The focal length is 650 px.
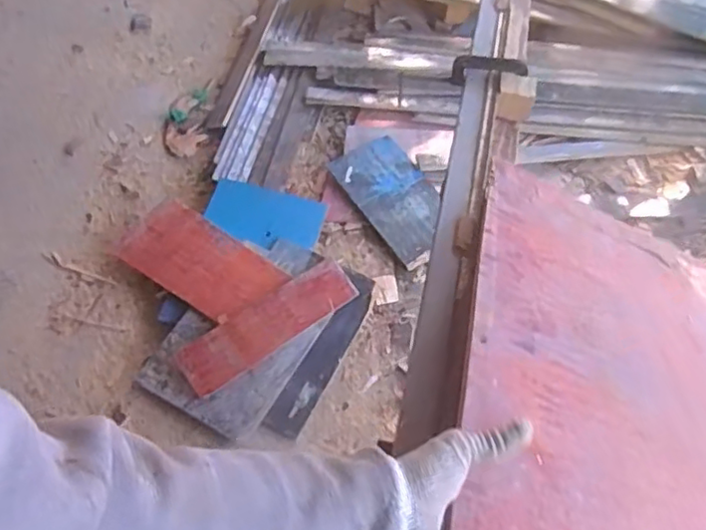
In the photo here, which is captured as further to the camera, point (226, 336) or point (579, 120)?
point (579, 120)

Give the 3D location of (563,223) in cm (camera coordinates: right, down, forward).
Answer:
(31.2, -6.1, 95.0)

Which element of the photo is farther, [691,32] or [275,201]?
[691,32]

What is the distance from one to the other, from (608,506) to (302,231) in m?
1.352

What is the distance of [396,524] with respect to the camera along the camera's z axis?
465mm

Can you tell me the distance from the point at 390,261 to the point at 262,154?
1.802 ft

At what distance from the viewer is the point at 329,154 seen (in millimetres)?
2095

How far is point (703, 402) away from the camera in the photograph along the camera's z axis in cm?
73.8

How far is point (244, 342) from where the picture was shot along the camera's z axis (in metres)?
1.622

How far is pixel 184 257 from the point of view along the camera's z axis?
5.832 feet

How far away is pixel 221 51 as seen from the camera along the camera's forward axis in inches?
94.42

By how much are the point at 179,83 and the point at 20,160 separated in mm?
591

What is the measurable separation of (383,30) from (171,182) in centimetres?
96.9

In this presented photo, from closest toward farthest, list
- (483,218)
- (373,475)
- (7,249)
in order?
1. (373,475)
2. (483,218)
3. (7,249)

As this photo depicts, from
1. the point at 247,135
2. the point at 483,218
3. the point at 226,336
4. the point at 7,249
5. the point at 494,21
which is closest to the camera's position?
the point at 483,218

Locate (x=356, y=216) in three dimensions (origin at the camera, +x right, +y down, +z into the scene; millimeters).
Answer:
(13, -142, 1926)

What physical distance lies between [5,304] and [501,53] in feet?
4.576

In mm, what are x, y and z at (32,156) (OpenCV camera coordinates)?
(-952, -322, 2009)

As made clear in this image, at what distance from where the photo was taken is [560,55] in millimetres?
2217

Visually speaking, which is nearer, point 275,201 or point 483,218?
point 483,218

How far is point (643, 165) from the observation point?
2.015 meters

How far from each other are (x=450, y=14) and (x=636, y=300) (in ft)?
5.690

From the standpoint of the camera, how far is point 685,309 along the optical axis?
91.4 cm
